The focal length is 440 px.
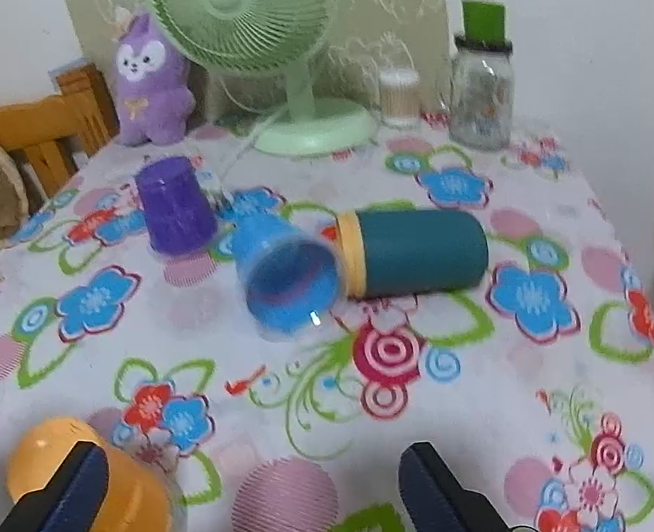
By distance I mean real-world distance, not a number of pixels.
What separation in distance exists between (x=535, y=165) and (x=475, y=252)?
0.27 meters

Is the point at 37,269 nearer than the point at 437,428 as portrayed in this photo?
No

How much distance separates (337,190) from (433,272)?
0.18m

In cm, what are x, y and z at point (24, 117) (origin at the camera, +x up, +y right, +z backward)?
(31.9, -56.6, -66.6)

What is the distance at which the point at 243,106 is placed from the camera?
2.198 feet

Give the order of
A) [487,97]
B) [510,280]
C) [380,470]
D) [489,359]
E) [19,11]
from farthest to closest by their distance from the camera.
[19,11] → [487,97] → [510,280] → [489,359] → [380,470]

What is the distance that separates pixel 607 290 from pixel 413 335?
0.634 feet

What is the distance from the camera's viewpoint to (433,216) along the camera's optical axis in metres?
0.32

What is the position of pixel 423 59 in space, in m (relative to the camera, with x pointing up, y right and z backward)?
(0.310, 0.153, -0.593)

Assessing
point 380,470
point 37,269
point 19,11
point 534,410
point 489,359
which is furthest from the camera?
point 19,11

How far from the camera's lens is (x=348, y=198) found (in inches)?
17.55

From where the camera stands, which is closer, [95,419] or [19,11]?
[95,419]

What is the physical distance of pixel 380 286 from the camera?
310mm

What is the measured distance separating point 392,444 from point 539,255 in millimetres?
230

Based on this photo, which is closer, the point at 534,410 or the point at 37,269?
the point at 534,410

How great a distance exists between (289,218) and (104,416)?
251 mm

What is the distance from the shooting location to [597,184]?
0.65 meters

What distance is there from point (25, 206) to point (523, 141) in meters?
0.95

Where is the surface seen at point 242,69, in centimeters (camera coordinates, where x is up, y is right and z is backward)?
(23.3, -9.0, -47.0)

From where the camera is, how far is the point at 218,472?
0.23m

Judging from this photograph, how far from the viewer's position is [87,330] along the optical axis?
1.073ft

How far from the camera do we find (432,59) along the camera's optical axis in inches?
23.27

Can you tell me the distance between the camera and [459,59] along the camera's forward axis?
48.0cm
